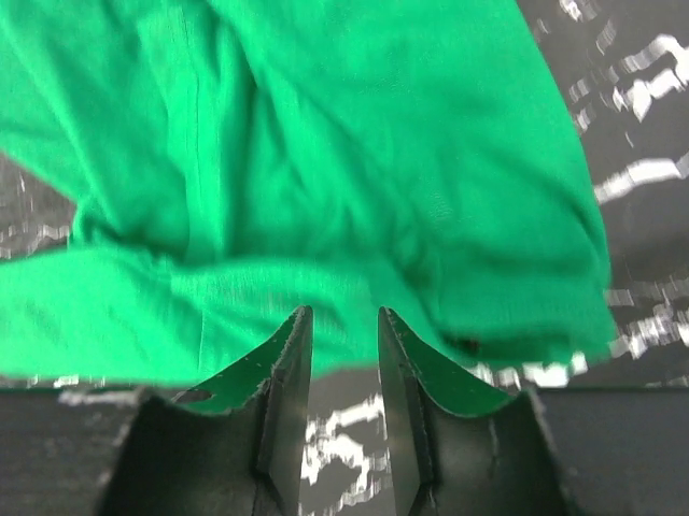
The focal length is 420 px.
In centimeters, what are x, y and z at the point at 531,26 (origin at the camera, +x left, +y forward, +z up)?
(-8.2, 18.8, 10.7)

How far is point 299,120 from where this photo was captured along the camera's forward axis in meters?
0.178

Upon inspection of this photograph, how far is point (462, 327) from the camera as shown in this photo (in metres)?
0.214

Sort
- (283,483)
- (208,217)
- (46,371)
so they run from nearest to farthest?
(283,483)
(208,217)
(46,371)

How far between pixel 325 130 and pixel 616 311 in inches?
7.39

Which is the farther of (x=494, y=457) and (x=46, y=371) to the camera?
(x=46, y=371)

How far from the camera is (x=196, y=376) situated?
0.710ft

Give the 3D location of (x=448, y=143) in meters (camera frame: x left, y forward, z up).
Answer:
(-0.045, 0.190, 0.054)

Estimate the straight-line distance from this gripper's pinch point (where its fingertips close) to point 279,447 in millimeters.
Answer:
72

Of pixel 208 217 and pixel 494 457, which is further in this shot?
pixel 208 217

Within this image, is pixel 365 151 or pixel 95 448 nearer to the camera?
pixel 95 448

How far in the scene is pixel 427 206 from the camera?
198mm

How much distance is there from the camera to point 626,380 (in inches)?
9.75

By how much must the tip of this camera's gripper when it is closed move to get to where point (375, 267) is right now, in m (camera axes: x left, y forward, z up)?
(-0.015, 0.057, 0.017)

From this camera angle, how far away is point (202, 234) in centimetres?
21.1

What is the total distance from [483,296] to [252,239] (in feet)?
0.382

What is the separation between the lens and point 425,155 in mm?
191

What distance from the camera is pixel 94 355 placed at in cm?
22.2

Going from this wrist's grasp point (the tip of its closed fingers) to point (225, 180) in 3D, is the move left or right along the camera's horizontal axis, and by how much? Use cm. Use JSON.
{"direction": "left", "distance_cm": 5.5}

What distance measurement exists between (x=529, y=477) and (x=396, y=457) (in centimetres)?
6.7

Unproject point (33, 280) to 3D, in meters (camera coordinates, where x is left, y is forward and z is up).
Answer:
(0.164, 0.217, -0.009)

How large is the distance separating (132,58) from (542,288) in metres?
0.216

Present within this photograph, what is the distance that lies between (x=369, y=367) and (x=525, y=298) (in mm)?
99

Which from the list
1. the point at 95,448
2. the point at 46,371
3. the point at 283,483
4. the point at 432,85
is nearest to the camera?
the point at 95,448

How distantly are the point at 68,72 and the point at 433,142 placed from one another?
16.4 cm

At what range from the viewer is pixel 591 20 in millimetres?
186

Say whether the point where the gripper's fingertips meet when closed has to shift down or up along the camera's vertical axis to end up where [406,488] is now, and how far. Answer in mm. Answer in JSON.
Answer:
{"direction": "down", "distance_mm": 24}
